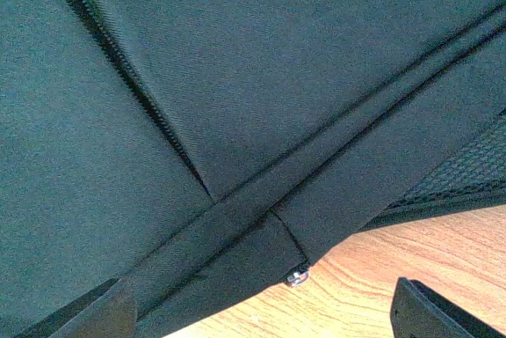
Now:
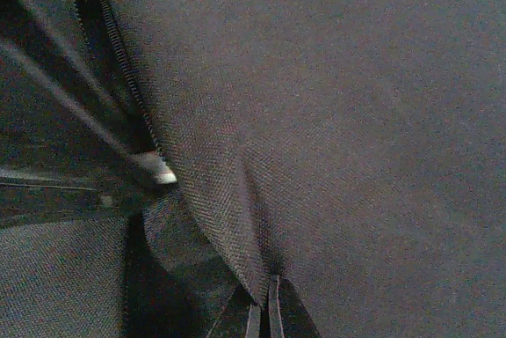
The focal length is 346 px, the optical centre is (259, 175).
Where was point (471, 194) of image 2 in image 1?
out of view
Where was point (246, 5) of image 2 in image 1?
out of view
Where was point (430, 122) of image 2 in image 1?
out of view
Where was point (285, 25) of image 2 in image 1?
out of view
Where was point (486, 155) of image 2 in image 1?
out of view
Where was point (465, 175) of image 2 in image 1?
out of view
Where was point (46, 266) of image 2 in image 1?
out of view
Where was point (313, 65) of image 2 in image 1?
out of view
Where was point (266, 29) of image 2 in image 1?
out of view
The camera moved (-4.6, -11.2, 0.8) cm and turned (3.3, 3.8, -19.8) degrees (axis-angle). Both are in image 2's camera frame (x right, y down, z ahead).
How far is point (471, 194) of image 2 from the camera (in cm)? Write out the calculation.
In image 1: out of view, so can't triangulate
Depth: about 14.3 cm
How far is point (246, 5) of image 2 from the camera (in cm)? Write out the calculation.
In image 1: out of view, so can't triangulate
Depth: about 13.5 cm
